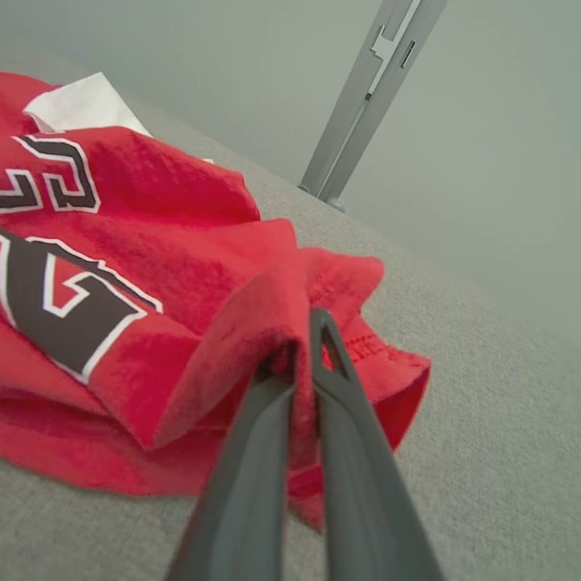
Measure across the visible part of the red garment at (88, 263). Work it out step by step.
Real size: about 15.6 cm
Edges: (1, 455), (147, 137)
Size in pixels = sqrt((147 - 1)^2 + (455 - 137)^2) = 350 px
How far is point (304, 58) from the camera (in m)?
0.551
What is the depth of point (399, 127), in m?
0.561
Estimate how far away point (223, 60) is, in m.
0.582
